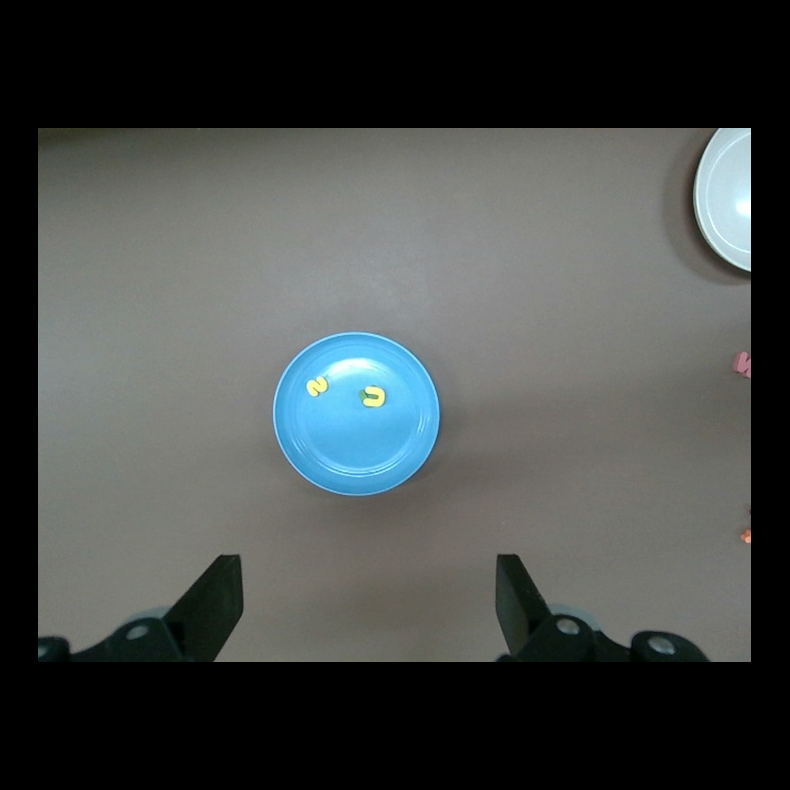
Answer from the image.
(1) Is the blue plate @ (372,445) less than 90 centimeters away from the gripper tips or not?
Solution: Yes.
